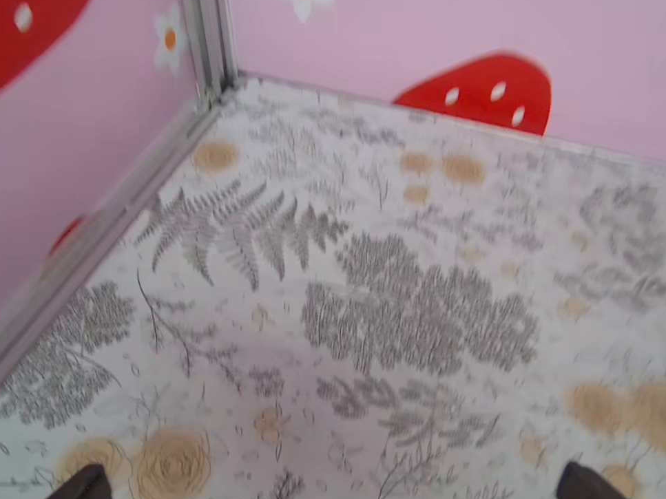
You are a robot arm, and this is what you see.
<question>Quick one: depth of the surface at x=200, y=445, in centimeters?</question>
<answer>25cm.</answer>
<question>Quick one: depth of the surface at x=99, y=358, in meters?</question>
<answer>0.27m.</answer>
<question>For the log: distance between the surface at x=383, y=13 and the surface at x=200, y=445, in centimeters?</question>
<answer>35cm.</answer>
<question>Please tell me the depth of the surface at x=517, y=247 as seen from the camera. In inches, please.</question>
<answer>13in.</answer>
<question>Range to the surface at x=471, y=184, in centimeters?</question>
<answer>36cm.</answer>
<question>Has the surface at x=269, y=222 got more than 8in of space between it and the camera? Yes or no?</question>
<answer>Yes.</answer>
